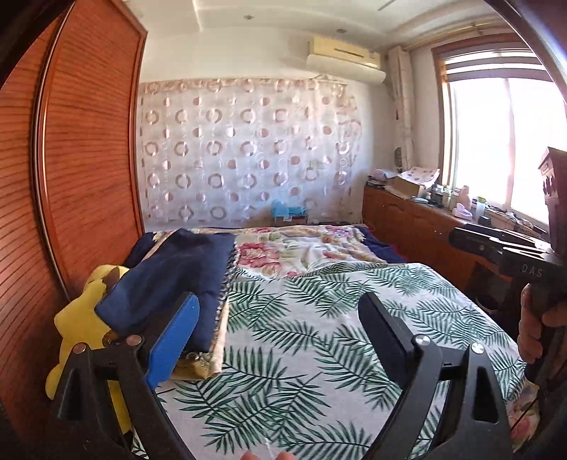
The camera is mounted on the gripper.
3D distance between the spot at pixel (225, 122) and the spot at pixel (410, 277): 1897 mm.
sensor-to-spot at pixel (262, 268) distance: 1038 mm.
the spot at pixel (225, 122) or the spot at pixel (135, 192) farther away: The spot at pixel (225, 122).
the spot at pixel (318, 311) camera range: 376 mm.
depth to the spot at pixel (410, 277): 464 mm.
